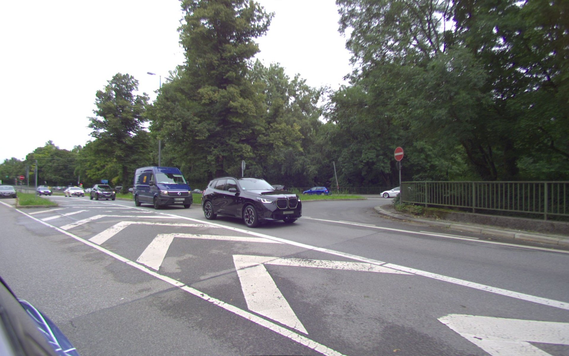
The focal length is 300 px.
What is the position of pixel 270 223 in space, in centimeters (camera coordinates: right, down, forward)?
(-33, 162, 1060)

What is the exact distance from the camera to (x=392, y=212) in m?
12.6

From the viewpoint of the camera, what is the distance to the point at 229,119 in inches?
1096

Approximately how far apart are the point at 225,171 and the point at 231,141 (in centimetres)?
238

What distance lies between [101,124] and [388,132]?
41.4 meters

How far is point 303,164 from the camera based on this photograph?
50472 millimetres

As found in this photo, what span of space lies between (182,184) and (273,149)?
24.0ft

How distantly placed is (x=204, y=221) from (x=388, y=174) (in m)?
39.0

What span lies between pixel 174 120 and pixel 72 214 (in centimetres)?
945

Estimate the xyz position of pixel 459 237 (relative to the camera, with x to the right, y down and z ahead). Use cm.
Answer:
(476, 156, 783)

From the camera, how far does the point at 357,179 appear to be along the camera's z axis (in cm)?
5045

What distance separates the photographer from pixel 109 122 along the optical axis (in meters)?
36.6

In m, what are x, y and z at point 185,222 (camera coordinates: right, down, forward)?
(-3.64, 1.70, 11.43)

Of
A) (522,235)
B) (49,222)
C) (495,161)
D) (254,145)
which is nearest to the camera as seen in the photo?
(522,235)

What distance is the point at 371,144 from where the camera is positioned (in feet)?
135

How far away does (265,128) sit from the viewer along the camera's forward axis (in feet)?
77.6

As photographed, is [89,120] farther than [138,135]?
No

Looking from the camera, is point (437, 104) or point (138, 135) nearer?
point (437, 104)

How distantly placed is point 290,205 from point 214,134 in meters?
14.3

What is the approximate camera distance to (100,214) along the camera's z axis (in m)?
14.9

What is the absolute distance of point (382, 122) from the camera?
132ft

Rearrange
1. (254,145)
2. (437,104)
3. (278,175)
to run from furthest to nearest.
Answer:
(278,175) > (254,145) > (437,104)
